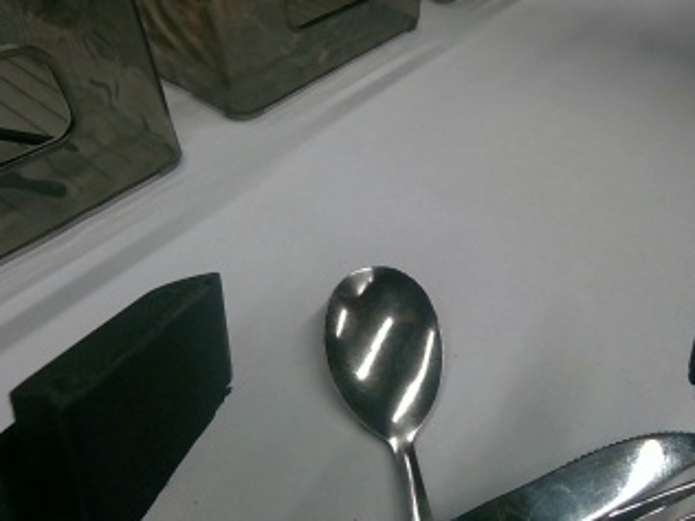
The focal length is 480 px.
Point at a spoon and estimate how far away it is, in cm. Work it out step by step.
Position in the image: (381, 322)
Endpoints: (342, 393), (434, 393)
Span in pixels = 434 - 342 = 92 px
True span ~ 2.7 cm
Distance = focal length * true span / span in pixels = 480 * 2.7 / 92 = 14.1 cm
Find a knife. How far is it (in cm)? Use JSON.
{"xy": [630, 467], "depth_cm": 13.2}
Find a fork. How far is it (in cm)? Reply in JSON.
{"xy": [667, 495], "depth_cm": 12.8}
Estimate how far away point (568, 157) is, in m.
0.230
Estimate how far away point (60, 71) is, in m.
0.142
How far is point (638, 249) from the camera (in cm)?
19.3
